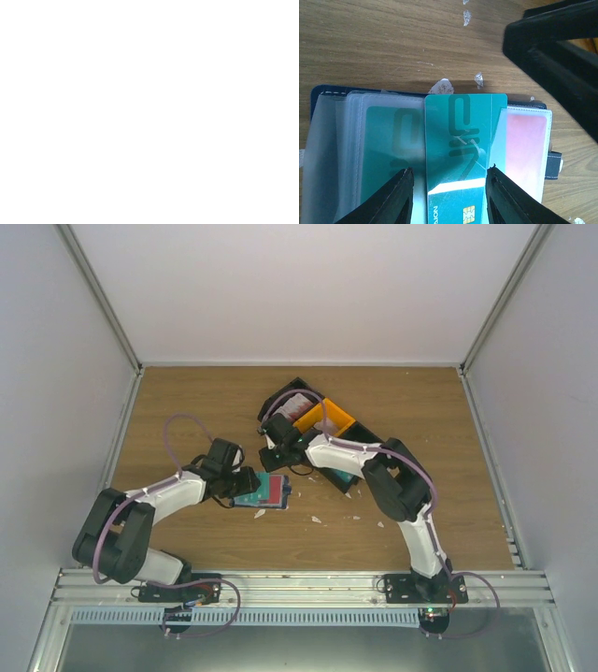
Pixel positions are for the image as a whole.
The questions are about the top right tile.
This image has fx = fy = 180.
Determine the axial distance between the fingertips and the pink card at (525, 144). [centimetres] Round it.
Estimated 3 cm.
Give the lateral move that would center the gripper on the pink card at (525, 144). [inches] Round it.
About 2 in right, I think.
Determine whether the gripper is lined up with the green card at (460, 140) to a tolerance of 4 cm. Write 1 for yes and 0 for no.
1
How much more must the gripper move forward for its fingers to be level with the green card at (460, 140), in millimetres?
Roughly 16 mm ahead of the tips.
